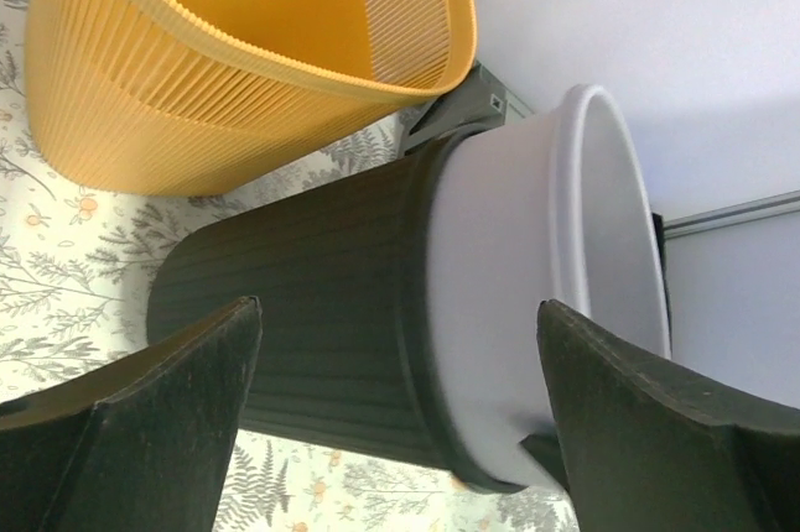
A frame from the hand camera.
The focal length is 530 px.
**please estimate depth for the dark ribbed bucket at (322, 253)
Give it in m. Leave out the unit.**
0.317

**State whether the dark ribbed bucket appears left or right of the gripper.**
left

